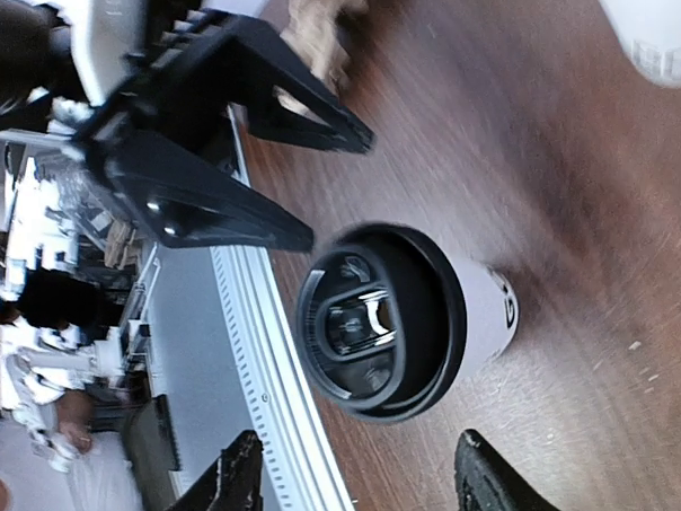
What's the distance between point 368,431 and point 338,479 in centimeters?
7.3 cm.
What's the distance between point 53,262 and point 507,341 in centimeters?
399.8 cm.
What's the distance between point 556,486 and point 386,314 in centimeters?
17.4 cm.
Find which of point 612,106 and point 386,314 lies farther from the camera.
Point 612,106.
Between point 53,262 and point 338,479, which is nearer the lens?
Point 338,479.
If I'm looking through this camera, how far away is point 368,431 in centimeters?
30.1 cm.
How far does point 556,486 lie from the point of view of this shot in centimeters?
18.3 cm.
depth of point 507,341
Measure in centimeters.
21.2 cm.
